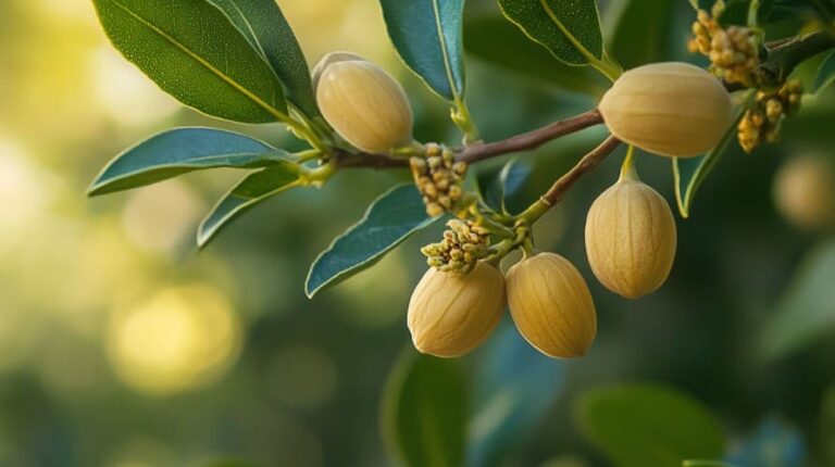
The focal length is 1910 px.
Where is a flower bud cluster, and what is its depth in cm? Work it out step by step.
Pixel: (438, 179)
Edges: (433, 143), (444, 212)
Size in the image = √((444 − 433)² + (212 − 143)²) = 70 px
Actual size ≈ 1.1 cm
Depth = focal length × actual size ÷ size in the image = 1910 × 1.1 ÷ 70 = 30.0 cm
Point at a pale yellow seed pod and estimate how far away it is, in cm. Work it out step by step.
Pixel: (631, 238)
Edges: (627, 171), (634, 298)
Size in the image = √((634 − 627)² + (298 − 171)²) = 127 px
Actual size ≈ 2.0 cm
Depth = focal length × actual size ÷ size in the image = 1910 × 2.0 ÷ 127 = 30.1 cm
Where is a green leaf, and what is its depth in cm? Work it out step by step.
Pixel: (184, 156)
Edges: (92, 182), (286, 152)
Size in the image = √((286 − 92)² + (182 − 152)²) = 196 px
Actual size ≈ 3.3 cm
Depth = focal length × actual size ÷ size in the image = 1910 × 3.3 ÷ 196 = 32.2 cm
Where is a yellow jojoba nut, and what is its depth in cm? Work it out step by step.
Pixel: (668, 109)
Edges: (600, 103), (732, 114)
Size in the image = √((732 − 600)² + (114 − 103)²) = 132 px
Actual size ≈ 2.0 cm
Depth = focal length × actual size ÷ size in the image = 1910 × 2.0 ÷ 132 = 28.9 cm
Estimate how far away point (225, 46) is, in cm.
32.9
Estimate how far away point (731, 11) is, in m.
0.31
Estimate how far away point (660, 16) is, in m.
0.41
